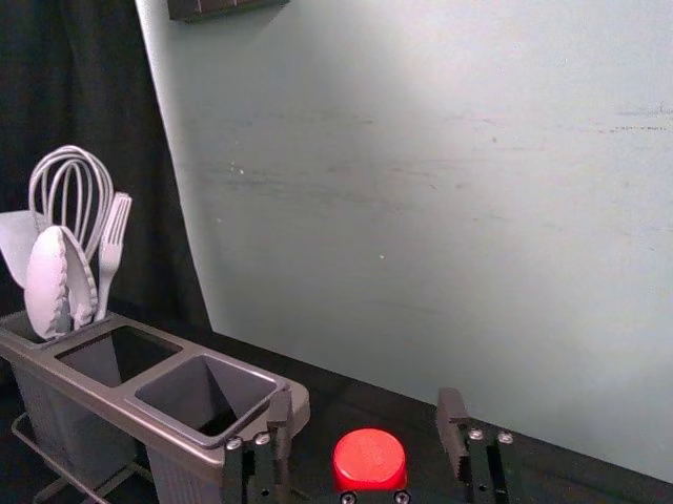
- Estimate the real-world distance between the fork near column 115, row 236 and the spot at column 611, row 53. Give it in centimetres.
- Looks like 58.1 centimeters.
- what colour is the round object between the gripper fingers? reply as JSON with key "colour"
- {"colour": "red"}
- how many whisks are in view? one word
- One
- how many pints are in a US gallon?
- There are 8 US pints in a US gallon.
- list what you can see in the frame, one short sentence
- I can see a utensil holder with a whisk, a fork and other pale utensils, a round-topped red object, black gripper fingers, a light grey panel and a dark curtain.
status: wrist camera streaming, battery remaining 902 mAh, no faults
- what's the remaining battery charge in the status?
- 902 mAh
